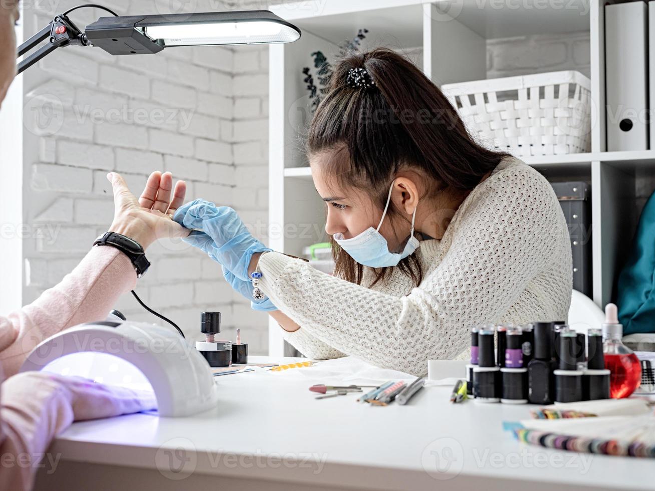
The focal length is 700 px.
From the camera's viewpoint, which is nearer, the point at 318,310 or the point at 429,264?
the point at 318,310

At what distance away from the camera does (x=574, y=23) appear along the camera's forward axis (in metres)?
2.04

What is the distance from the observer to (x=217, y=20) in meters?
1.14

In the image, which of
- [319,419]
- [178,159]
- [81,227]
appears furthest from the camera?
[178,159]

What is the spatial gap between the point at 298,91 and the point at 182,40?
0.99m

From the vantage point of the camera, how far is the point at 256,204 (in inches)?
112

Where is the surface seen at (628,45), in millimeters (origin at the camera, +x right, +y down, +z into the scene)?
(768, -509, 1766)

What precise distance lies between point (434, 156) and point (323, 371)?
48 cm

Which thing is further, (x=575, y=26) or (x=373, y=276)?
(x=575, y=26)

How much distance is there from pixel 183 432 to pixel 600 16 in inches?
62.3

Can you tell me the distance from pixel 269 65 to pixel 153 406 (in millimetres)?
1576

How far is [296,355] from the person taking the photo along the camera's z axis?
84.2 inches

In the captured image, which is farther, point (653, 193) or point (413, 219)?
point (653, 193)

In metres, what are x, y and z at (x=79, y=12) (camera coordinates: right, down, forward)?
(-0.77, -0.73, 2.20)

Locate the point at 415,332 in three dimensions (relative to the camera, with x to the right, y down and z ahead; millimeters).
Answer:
(140, 138, 1105)

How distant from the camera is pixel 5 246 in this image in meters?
2.02

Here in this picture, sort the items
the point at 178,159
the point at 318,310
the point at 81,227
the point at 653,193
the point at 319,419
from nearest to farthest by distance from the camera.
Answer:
the point at 319,419 → the point at 318,310 → the point at 653,193 → the point at 81,227 → the point at 178,159

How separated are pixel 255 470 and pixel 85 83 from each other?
190 cm

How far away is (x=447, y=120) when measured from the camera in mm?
1343

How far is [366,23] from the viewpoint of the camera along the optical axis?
211 centimetres

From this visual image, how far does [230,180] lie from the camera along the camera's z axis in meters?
2.87

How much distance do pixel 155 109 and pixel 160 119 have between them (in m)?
0.04

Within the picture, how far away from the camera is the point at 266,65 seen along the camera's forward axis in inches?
111
